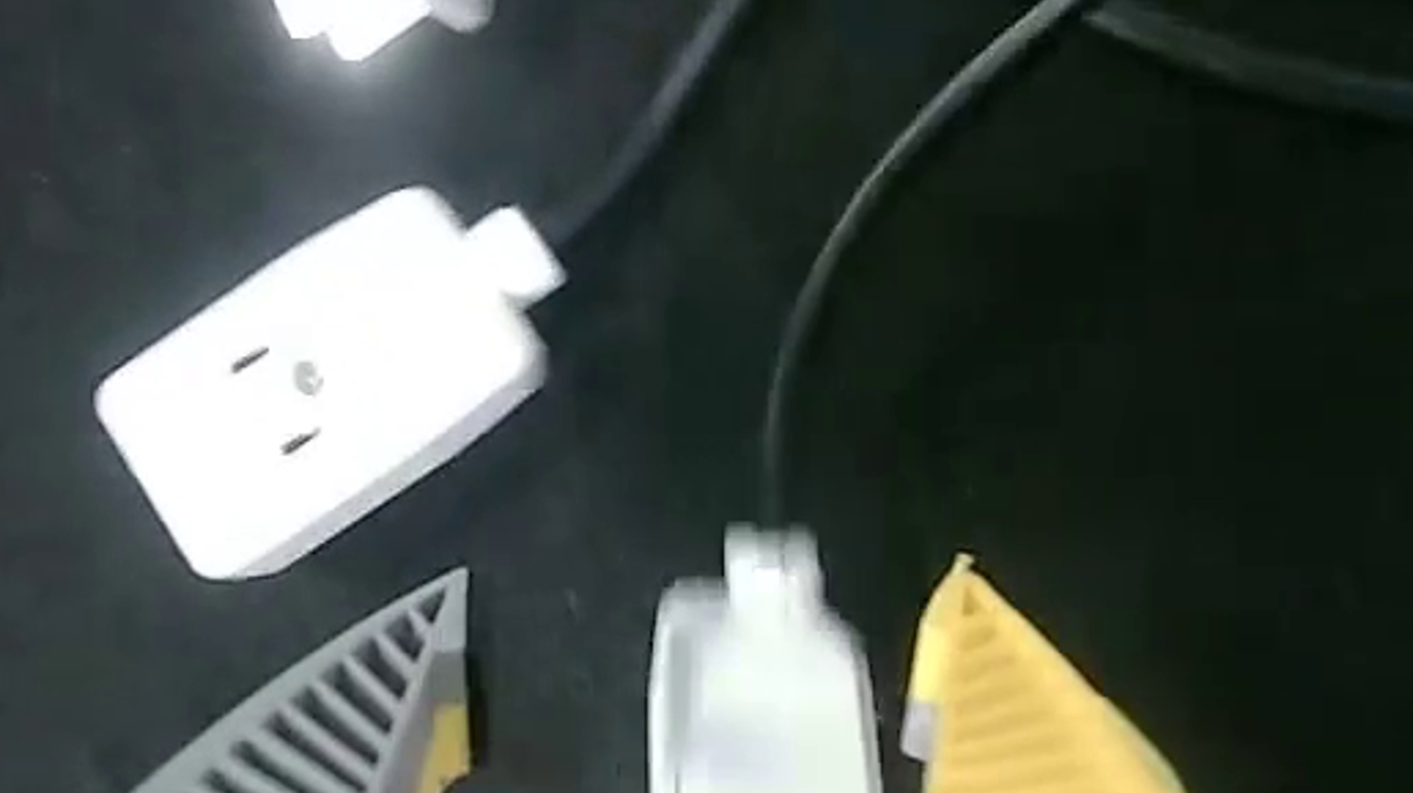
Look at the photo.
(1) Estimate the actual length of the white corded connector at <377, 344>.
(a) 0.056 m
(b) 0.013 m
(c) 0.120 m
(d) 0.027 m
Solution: a
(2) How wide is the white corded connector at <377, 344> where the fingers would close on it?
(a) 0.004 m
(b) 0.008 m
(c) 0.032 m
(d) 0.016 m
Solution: c
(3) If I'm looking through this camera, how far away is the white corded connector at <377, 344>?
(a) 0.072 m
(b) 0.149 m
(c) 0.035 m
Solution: b
